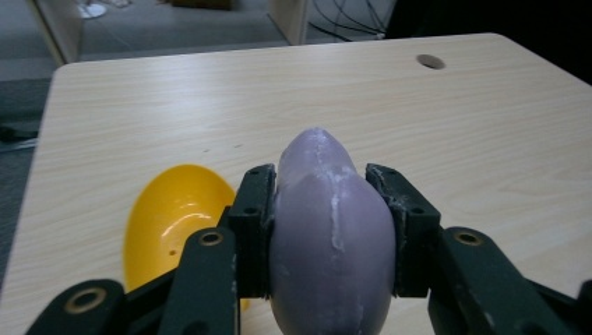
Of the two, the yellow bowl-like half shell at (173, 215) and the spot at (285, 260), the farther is the yellow bowl-like half shell at (173, 215).
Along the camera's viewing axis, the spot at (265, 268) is 0.077 meters out.
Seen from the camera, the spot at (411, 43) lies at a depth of 0.562 meters.
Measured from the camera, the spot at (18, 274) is 0.215 meters away.
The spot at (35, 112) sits 1.214 meters from the camera.
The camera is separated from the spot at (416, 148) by 0.361 meters.
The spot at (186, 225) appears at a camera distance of 0.229 meters.
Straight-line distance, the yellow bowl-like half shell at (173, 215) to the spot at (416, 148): 0.278 meters.
